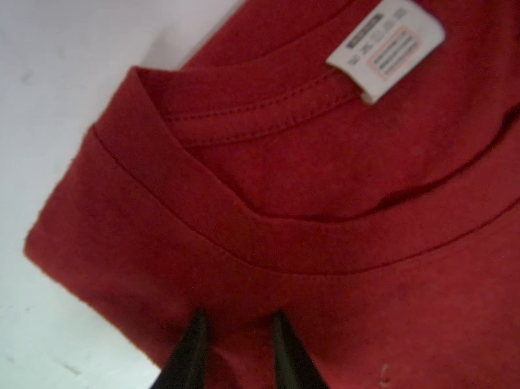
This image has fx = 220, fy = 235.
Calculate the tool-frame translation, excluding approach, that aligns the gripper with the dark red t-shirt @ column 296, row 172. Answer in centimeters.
right by 2.1cm, then up by 5.9cm

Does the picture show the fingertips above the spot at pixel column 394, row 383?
yes

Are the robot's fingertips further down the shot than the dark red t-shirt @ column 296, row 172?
yes

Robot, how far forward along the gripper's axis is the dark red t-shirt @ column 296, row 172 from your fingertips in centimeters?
1.3cm

